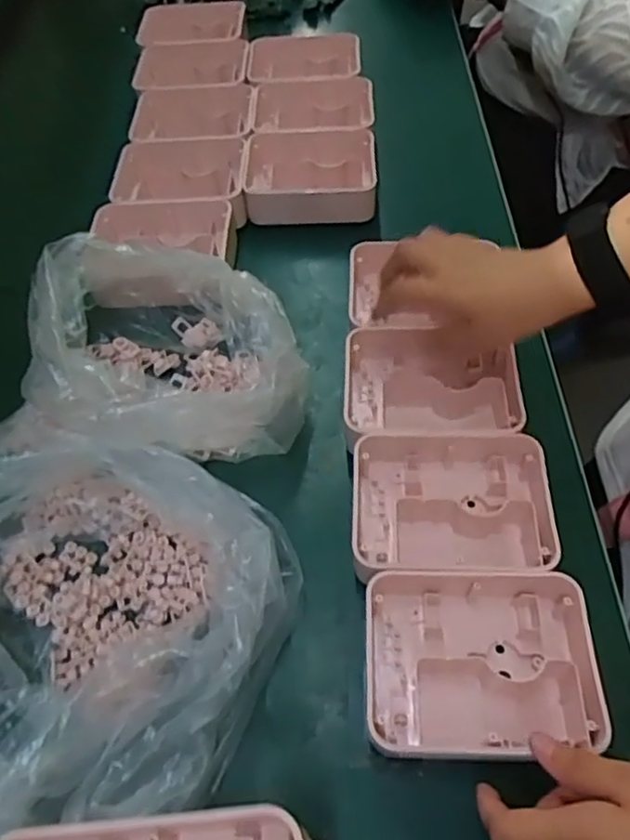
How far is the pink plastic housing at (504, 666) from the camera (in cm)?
37.4
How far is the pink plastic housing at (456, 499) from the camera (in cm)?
43.2
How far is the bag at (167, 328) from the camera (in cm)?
47.1
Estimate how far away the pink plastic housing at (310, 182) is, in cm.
63.1
